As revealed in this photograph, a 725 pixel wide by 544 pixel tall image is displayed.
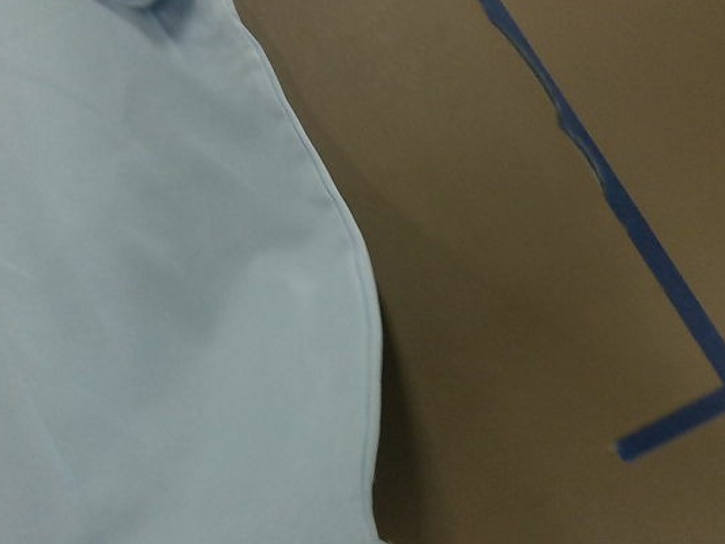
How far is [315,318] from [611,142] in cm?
16.3

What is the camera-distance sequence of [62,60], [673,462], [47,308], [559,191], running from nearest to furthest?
[673,462]
[559,191]
[47,308]
[62,60]

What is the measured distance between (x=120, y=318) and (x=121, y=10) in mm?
178

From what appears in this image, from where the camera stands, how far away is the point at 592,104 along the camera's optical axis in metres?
0.31

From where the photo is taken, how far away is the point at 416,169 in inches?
12.45

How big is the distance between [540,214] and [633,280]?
5.1 cm

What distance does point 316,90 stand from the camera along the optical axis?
0.33m

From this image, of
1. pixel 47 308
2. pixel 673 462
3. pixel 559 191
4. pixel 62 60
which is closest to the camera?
pixel 673 462

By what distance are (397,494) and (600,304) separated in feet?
0.42

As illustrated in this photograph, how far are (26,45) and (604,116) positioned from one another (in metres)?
0.32

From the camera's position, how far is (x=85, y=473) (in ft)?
1.03

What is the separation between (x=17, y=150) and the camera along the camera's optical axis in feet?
1.15

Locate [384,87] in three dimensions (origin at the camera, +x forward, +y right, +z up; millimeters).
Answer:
(326, 11, 95)

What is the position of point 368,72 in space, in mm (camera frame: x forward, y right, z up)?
(328, 3, 103)

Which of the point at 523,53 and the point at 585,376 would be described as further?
the point at 523,53

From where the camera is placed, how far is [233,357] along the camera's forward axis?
311 millimetres

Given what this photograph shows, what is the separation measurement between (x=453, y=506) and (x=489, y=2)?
247 mm

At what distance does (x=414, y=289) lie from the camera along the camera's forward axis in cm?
30.6

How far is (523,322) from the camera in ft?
0.97

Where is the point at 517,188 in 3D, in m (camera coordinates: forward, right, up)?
(0.307, 0.074, 0.040)

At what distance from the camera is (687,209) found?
29.3 centimetres

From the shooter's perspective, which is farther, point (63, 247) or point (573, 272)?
point (63, 247)

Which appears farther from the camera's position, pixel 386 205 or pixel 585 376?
pixel 386 205
